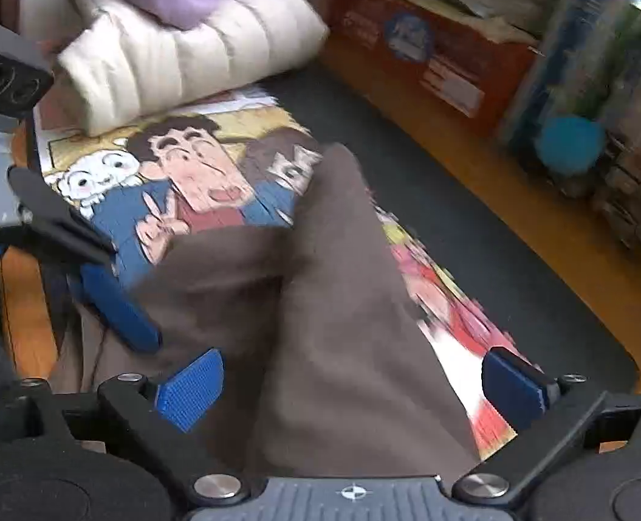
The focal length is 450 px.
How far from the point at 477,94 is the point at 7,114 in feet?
1.735

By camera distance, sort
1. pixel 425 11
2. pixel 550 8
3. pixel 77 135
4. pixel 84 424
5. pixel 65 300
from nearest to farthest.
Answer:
pixel 84 424 → pixel 65 300 → pixel 77 135 → pixel 550 8 → pixel 425 11

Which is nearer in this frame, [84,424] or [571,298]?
[84,424]

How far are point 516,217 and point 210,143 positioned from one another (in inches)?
12.24

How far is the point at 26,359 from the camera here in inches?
8.48

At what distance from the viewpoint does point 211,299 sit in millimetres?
260

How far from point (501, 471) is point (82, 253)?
232mm

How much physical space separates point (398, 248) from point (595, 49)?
35.2 cm

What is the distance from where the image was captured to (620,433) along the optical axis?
0.242 feet

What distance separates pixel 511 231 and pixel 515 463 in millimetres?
394

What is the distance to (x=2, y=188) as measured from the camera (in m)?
0.193

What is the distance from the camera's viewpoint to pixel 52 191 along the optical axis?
23.3 centimetres

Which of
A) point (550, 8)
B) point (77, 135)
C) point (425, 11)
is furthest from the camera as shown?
point (425, 11)

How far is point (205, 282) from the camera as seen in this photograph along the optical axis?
26.4 centimetres

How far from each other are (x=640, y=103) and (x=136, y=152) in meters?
0.535

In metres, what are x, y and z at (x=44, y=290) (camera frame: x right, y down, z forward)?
(-0.175, 0.019, 0.249)

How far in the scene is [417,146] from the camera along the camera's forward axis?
1.604 feet

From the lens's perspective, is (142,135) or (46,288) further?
(142,135)

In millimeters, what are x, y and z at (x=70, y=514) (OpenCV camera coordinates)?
(-35, 35, 49)

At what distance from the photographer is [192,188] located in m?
0.344

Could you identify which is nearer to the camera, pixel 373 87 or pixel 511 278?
pixel 511 278

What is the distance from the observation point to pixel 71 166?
322mm

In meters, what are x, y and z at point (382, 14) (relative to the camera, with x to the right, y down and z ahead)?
(0.091, -0.380, 0.630)
